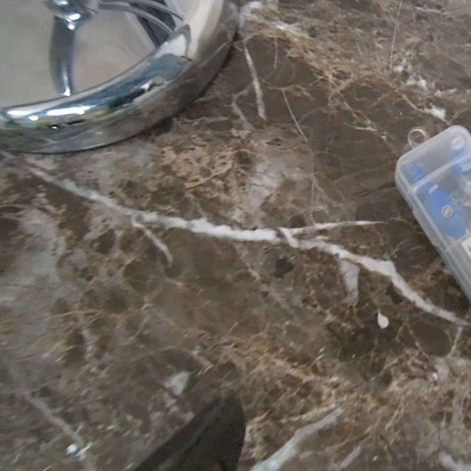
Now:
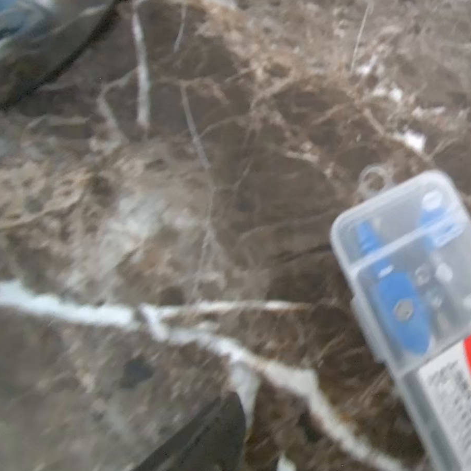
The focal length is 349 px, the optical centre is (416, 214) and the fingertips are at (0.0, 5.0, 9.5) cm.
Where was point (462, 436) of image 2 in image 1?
out of view
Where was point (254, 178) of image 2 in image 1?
[337, 145]
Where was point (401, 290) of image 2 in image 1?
[444, 199]
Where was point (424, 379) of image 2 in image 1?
[465, 247]
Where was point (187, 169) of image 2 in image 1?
[294, 143]
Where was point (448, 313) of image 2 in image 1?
out of view
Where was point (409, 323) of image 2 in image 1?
[451, 218]
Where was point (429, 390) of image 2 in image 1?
[469, 253]
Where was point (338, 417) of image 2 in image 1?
[411, 288]
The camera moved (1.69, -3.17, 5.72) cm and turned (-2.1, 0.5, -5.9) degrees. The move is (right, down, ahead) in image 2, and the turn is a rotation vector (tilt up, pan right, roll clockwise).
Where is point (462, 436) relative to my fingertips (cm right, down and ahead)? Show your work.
Same point in image 1: out of view, so can't triangulate
Estimated depth ≈ 9.4 cm
Right of the camera ≈ 1.2 cm
Down from the camera ≈ 5.6 cm
Offset = (right, down, depth) - fingertips = (1.2, 5.6, 9.4) - (0.0, 5.0, 9.5) = (1.2, 0.6, -0.1) cm
Between the fingers? yes
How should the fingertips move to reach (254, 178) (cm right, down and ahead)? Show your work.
Same point in image 1: (337, 145)
Lens distortion: small
With the camera's turn undone = (337, 145) rotated by (2.1, -0.5, 5.9) degrees = (341, 123)
Disparity in x = 341 - 254 = 87 px
Pixels from centre = 341 - 416 = -75 px
Depth = (focal length · move right - pixels from centre · move ahead) / disparity = (349 · 1.69 - (-75) · 5.72) / 87 = (589.81 - (-429)) / 87 = 1018.81 / 87 = 11.7 cm
Right of the camera = (x - centre x) · depth / focal length = (254 - 416) · 11.7 / 349 = -5.4 cm
Down from the camera = (y - centre y) · depth / focal length = (178 - 214) · 11.7 / 349 = -1.2 cm
Offset = (right, down, depth) - fingertips = (-5.4, -1.2, 11.7) - (0.0, 5.0, 9.5) = (-5.4, -6.2, 2.2) cm
Between the fingers? no
